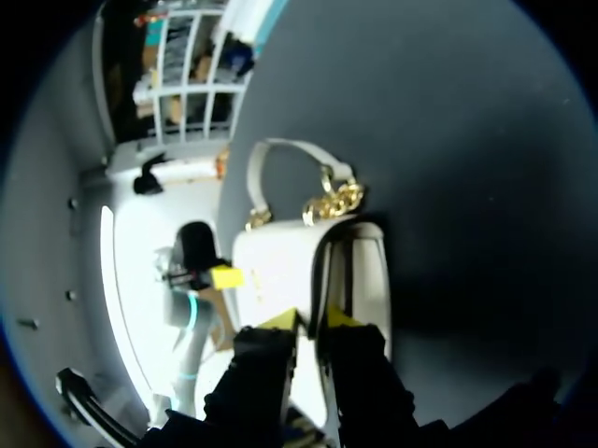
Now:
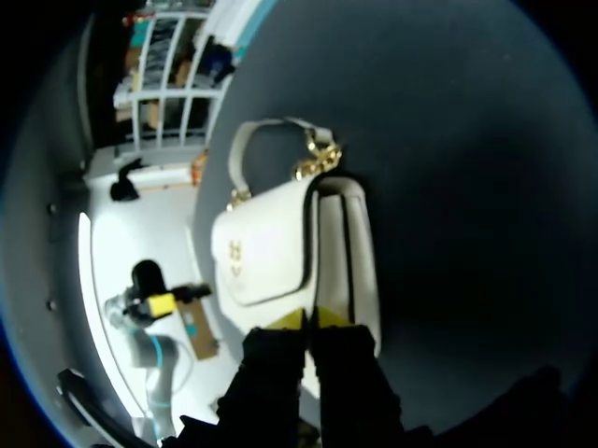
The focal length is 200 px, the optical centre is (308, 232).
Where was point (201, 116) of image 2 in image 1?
[224, 110]
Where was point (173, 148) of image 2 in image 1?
[197, 142]
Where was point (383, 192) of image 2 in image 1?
[403, 249]
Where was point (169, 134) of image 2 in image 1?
[193, 129]
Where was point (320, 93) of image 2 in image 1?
[338, 116]
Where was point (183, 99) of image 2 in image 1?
[205, 94]
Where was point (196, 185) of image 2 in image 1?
[221, 179]
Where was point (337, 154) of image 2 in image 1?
[358, 195]
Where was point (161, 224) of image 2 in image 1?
[185, 217]
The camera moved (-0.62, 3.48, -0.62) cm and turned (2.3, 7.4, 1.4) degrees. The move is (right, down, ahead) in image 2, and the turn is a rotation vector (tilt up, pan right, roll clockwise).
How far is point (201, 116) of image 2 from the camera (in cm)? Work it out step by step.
Same point in image 1: (224, 110)
Lens distortion: too large to triangulate
Estimated depth ≈ 293.1 cm
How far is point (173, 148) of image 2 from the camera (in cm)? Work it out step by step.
Same point in image 1: (197, 142)
Lens distortion: too large to triangulate
Estimated depth ≈ 267.9 cm
